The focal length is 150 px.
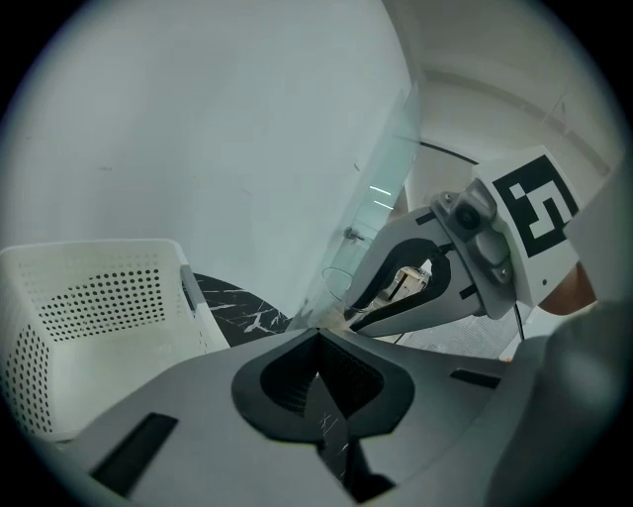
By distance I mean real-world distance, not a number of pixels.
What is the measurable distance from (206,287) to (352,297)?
0.487 meters

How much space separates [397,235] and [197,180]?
52.0 centimetres

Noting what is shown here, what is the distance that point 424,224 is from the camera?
0.106 meters

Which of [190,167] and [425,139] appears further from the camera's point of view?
[425,139]

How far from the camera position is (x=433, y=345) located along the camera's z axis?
1.342m

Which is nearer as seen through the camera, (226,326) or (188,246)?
(226,326)

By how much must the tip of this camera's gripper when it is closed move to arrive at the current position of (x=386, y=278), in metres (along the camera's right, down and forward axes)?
(0.052, -0.032, 0.011)

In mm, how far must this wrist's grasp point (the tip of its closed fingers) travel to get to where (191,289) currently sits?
169

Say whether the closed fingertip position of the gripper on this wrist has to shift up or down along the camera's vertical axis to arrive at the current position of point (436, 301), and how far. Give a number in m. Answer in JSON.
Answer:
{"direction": "up", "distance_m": 0.018}

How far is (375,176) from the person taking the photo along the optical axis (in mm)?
1030

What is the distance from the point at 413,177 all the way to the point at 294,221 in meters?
2.696

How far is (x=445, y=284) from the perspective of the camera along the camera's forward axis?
3.61 inches

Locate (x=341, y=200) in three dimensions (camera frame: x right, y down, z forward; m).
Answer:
(0.166, -0.348, 0.925)

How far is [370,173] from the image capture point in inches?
38.58

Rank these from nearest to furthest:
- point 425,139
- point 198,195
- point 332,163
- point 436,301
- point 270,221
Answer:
1. point 436,301
2. point 198,195
3. point 270,221
4. point 332,163
5. point 425,139

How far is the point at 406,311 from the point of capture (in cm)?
9.9

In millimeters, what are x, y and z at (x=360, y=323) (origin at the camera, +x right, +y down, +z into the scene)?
(37, 58, 116)

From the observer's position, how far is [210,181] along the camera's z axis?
0.377 metres

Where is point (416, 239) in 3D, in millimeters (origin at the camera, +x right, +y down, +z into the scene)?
(82, -12, 108)

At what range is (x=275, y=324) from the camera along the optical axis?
432 mm

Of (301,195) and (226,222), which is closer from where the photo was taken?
(226,222)

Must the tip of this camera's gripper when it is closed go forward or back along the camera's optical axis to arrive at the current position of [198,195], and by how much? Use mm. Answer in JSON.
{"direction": "forward", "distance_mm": 261}

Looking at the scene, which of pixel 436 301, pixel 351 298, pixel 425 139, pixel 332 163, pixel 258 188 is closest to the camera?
pixel 436 301

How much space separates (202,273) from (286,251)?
0.417 m

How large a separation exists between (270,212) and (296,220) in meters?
0.159

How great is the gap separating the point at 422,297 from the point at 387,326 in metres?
0.036

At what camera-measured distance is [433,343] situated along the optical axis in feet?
4.424
